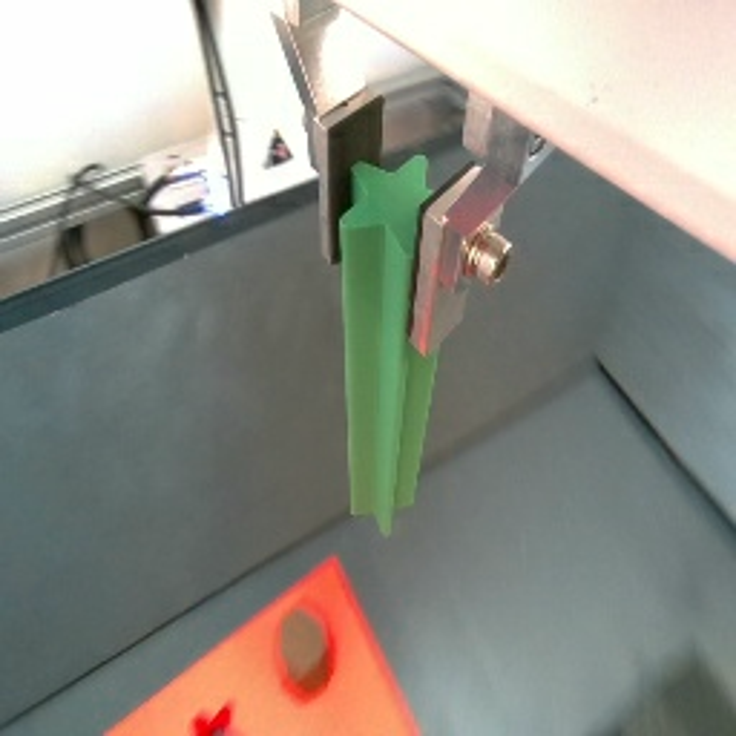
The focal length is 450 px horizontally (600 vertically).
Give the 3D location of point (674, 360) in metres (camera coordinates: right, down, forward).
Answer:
(0.317, -0.008, 0.448)

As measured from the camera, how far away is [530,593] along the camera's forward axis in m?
0.384

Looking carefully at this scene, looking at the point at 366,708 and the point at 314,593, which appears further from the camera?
the point at 314,593

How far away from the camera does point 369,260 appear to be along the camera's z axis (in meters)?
0.134

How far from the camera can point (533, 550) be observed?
0.403 m

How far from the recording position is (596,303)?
0.493m

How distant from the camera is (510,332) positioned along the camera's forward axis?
18.04 inches

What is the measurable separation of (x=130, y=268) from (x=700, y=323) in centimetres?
51.9

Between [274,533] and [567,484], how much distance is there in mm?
280

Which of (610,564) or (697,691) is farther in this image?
(610,564)

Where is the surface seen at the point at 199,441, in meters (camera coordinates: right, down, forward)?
(-0.131, 0.043, 0.369)

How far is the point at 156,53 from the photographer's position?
709 millimetres

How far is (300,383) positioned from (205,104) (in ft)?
1.874

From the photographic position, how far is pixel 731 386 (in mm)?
414

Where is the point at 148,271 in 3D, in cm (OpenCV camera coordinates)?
(-16.4, -5.8, 34.8)

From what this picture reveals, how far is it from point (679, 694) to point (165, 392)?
0.427 meters

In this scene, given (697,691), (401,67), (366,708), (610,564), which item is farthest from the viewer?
(401,67)

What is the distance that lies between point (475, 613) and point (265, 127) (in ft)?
1.387

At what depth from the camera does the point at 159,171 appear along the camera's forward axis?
0.698m

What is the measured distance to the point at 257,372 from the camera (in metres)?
0.380

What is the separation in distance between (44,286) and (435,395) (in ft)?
1.101

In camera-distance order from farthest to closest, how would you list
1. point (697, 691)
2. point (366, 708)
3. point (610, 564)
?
1. point (610, 564)
2. point (697, 691)
3. point (366, 708)

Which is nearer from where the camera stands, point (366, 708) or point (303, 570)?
point (366, 708)
